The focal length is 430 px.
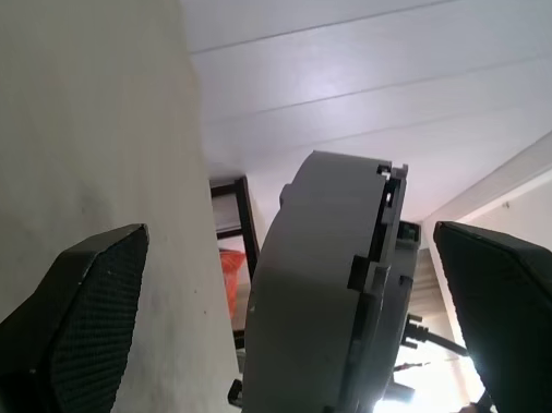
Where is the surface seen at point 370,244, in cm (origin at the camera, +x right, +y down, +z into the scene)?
(2.3, 0.9, 10.8)

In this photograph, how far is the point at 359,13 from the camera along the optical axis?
900 millimetres

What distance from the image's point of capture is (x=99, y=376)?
73 mm

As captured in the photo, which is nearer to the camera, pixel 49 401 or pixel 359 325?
pixel 49 401

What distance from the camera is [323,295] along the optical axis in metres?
0.103

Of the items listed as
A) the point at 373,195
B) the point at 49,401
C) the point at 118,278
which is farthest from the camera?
the point at 373,195

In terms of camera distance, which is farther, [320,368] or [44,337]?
[320,368]

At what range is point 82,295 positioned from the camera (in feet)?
0.219

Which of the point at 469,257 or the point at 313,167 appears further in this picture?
the point at 313,167

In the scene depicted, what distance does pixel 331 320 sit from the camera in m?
0.103

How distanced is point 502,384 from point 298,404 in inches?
1.99

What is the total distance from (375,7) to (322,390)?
3.046ft

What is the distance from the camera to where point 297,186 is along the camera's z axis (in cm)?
12.2

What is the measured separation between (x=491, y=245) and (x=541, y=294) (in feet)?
0.051

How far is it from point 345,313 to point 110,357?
0.052 meters

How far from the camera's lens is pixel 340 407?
108 millimetres

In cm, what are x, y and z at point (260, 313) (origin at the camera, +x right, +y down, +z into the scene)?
(-0.4, 2.7, 10.8)

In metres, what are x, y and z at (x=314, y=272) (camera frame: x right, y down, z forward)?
(0.009, 0.016, 0.105)

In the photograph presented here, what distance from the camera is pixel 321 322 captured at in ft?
0.341

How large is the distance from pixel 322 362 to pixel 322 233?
0.031 metres

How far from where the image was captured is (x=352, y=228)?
0.111m

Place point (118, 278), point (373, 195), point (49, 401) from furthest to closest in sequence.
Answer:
point (373, 195) → point (118, 278) → point (49, 401)
